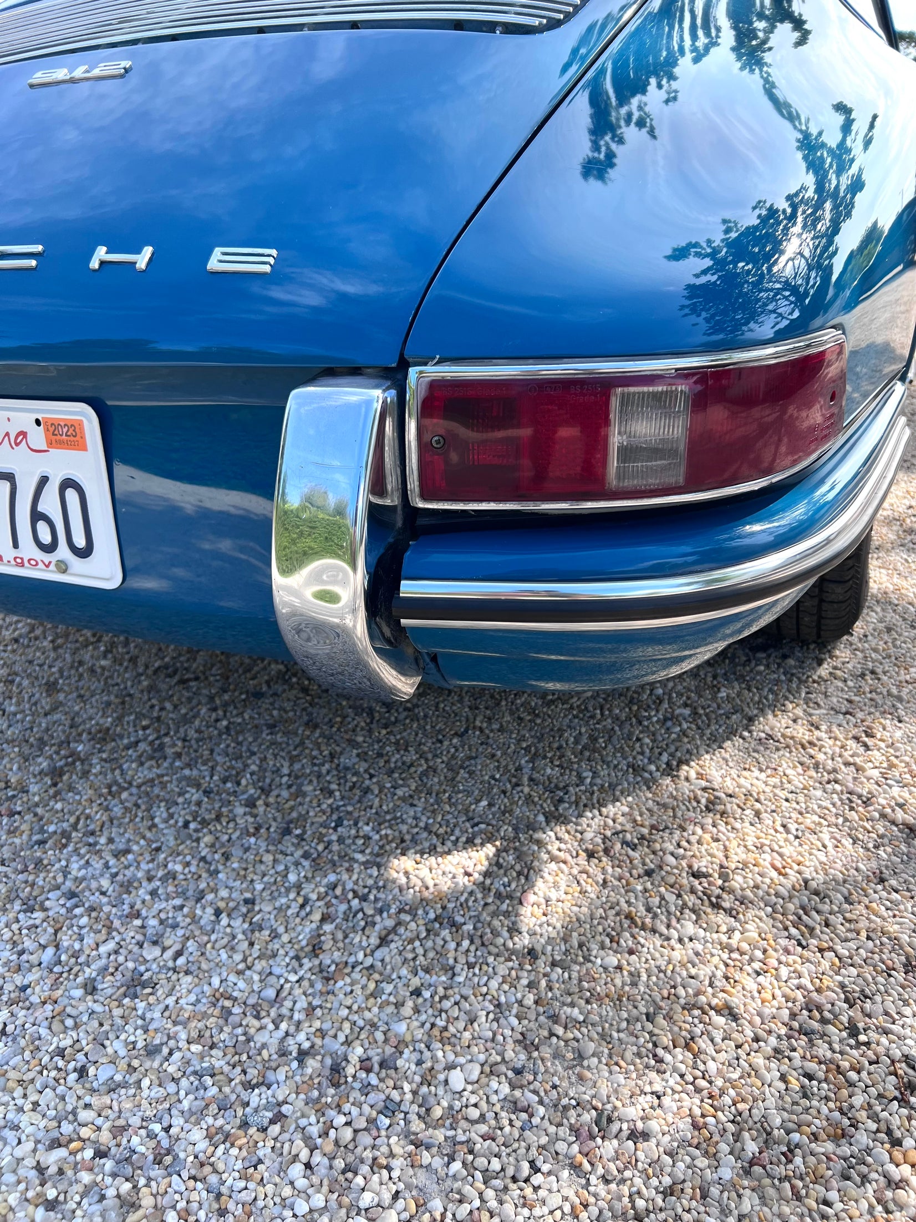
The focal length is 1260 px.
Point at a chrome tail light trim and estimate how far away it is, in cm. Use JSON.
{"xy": [605, 368], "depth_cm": 85.1}
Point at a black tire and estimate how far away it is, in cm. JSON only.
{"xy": [830, 601], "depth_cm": 146.3}
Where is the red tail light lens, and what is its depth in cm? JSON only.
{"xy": [623, 428], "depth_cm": 87.0}
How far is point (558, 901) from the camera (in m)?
1.135
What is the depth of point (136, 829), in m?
1.226
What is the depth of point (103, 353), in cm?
92.4
